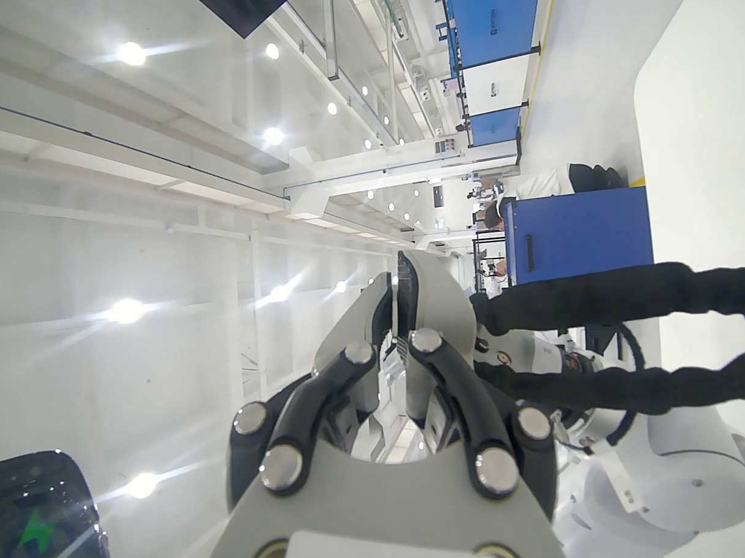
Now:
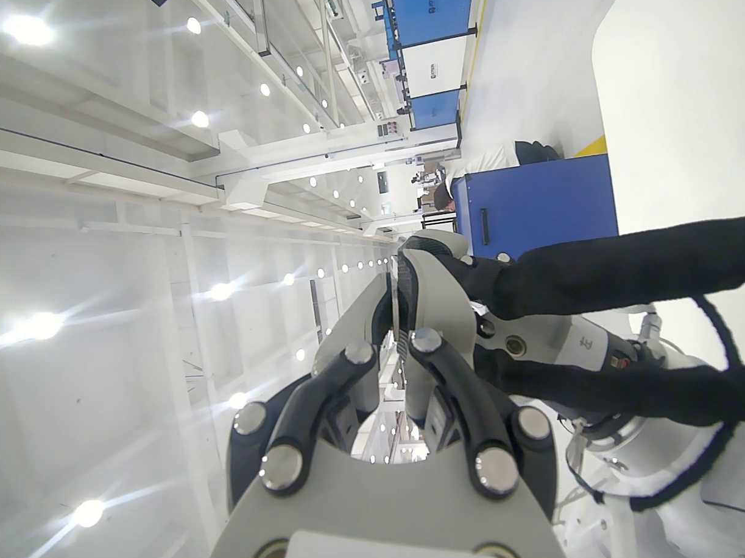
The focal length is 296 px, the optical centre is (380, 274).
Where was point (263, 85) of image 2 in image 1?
[330, 104]
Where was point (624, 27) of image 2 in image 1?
[655, 77]
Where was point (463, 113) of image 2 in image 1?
[524, 130]
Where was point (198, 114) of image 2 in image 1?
[272, 131]
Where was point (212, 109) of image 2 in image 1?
[284, 127]
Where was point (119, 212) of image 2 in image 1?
[200, 216]
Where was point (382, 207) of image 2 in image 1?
[436, 221]
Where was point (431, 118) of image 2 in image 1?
[490, 135]
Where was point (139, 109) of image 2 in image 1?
[222, 127]
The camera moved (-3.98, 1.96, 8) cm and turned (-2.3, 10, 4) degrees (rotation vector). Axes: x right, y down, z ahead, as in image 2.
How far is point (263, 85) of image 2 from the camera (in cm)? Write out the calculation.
Same point in image 1: (330, 104)
Lens distortion: small
Corrected for the turn = (330, 104) rotated by (2.3, -10, -4) degrees = (259, 85)
Parallax in x = 259 - 263 = -4 px, too small to triangulate
Estimated depth ≈ 569.9 cm
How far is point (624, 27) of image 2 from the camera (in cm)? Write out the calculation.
Same point in image 1: (655, 77)
Lens distortion: too large to triangulate
Estimated depth ≈ 43.9 cm
